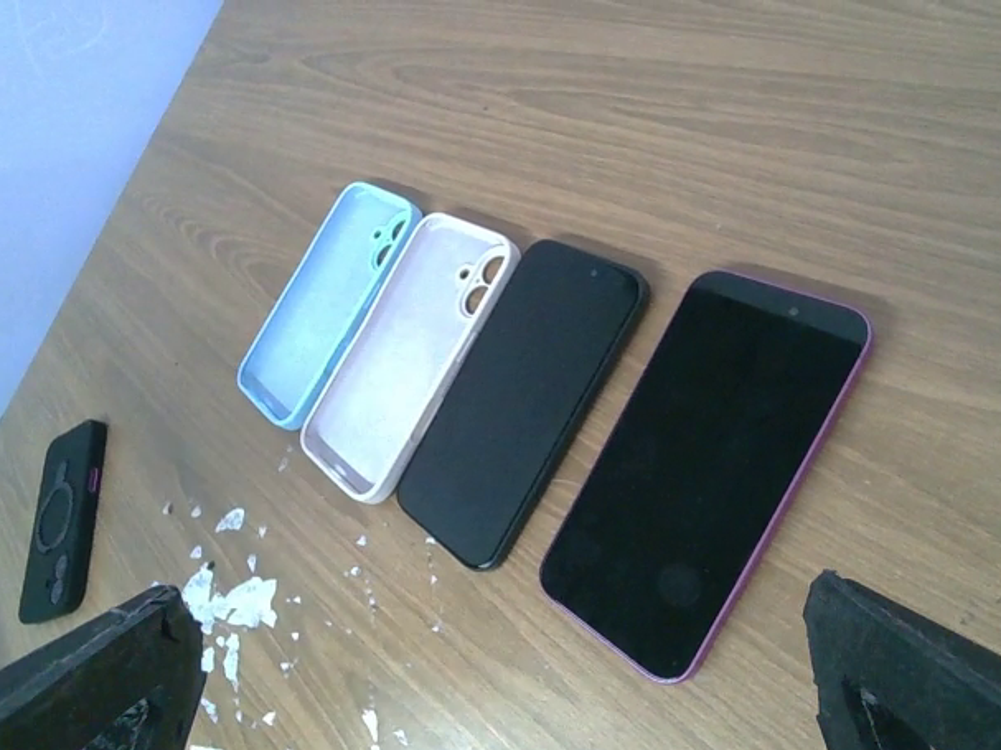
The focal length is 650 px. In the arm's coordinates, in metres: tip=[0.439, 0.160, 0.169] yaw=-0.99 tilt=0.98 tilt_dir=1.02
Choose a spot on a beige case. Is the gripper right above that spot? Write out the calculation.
Beige case: at (378, 403)
Going straight down, the gripper lands at: (751, 641)
Offset right in the picture ≈ -0.171 m
Offset up in the picture ≈ 0.123 m
Picture right, in the arm's axes = (cos(yaw), sin(yaw)) = (cos(-0.99), sin(-0.99)) = (0.549, -0.836)
Picture up, in the arm's axes = (-sin(yaw), cos(yaw)) = (0.836, 0.549)
Move = offset right · picture right + offset up · picture up = -0.171 · (0.549, -0.836) + 0.123 · (0.836, 0.549) = (0.009, 0.210) m
Target = tip + move = (0.439, 0.160) + (0.009, 0.210) = (0.448, 0.370) m
Length of the move = √(0.009² + 0.210²) = 0.210 m
Lined up (within 0.02 m)? 0.210 ≥ 0.02, so no
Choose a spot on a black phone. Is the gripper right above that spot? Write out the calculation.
Black phone: at (536, 366)
Going straight down, the gripper lands at: (751, 641)
Offset right in the picture ≈ -0.073 m
Offset up in the picture ≈ 0.117 m
Picture right, in the arm's axes = (cos(yaw), sin(yaw)) = (cos(-0.99), sin(-0.99)) = (0.549, -0.836)
Picture up, in the arm's axes = (-sin(yaw), cos(yaw)) = (0.836, 0.549)
Move = offset right · picture right + offset up · picture up = -0.073 · (0.549, -0.836) + 0.117 · (0.836, 0.549) = (0.058, 0.125) m
Target = tip + move = (0.439, 0.160) + (0.058, 0.125) = (0.497, 0.285) m
Length of the move = √(0.058² + 0.125²) = 0.138 m
Lined up (within 0.02 m)? 0.138 ≥ 0.02, so no
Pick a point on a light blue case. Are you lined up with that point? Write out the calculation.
Light blue case: at (312, 322)
Going straight down, the gripper lands at: (751, 641)
Offset right in the picture ≈ -0.229 m
Offset up in the picture ≈ 0.190 m
Picture right, in the arm's axes = (cos(yaw), sin(yaw)) = (cos(-0.99), sin(-0.99)) = (0.549, -0.836)
Picture up, in the arm's axes = (-sin(yaw), cos(yaw)) = (0.836, 0.549)
Move = offset right · picture right + offset up · picture up = -0.229 · (0.549, -0.836) + 0.190 · (0.836, 0.549) = (0.033, 0.296) m
Target = tip + move = (0.439, 0.160) + (0.033, 0.296) = (0.472, 0.456) m
Length of the move = √(0.033² + 0.296²) = 0.298 m
Lined up (within 0.02 m)? 0.298 ≥ 0.02, so no
